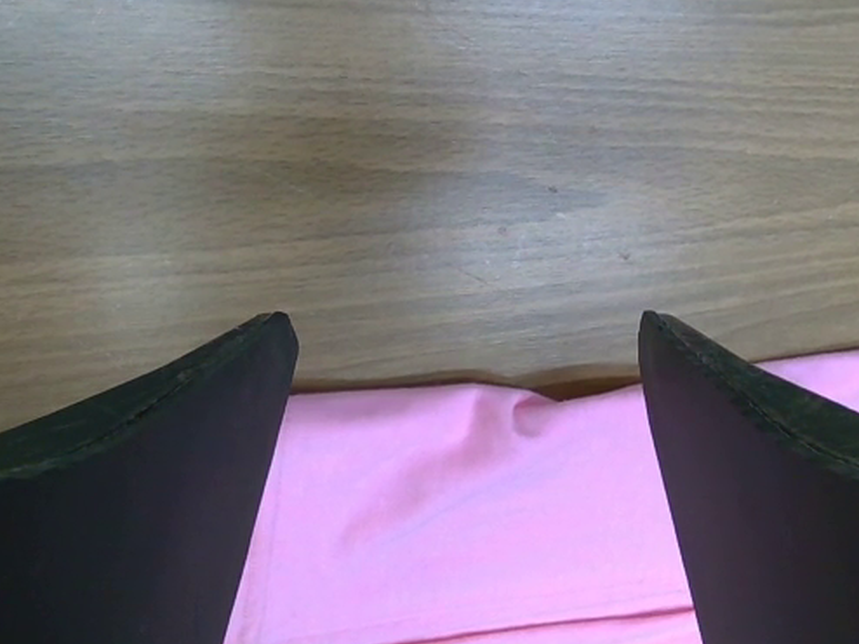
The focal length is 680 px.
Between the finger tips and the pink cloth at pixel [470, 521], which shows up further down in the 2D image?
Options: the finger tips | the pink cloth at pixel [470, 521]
the pink cloth at pixel [470, 521]
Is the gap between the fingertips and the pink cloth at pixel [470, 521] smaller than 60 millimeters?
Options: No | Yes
No
